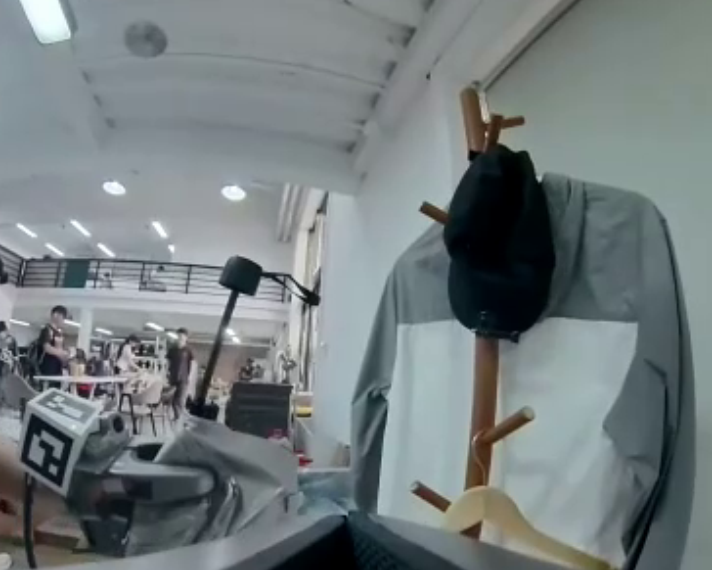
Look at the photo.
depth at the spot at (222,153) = 2.1m.
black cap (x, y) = (501,239)
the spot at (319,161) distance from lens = 2.3m.
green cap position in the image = Not in frame.
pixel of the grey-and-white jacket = (581,377)
